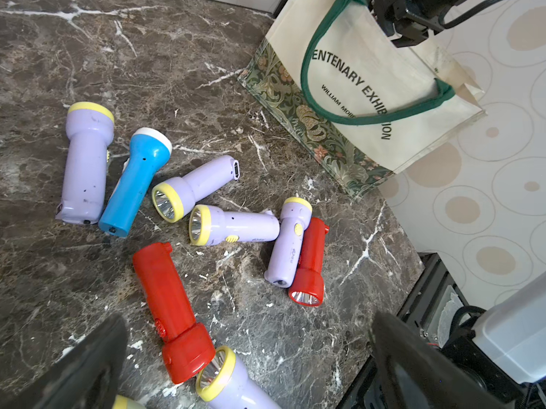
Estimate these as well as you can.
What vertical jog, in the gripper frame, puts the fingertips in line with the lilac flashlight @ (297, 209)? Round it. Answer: 10 cm down
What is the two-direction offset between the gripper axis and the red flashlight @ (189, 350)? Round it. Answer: 5 cm left, then 14 cm down
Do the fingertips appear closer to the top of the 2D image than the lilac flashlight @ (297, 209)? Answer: no
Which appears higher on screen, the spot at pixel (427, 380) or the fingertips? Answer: the fingertips
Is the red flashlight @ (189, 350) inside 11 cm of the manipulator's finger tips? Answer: no
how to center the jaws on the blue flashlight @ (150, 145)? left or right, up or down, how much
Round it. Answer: 11 cm left, then 0 cm up
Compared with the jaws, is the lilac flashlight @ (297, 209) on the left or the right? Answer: right
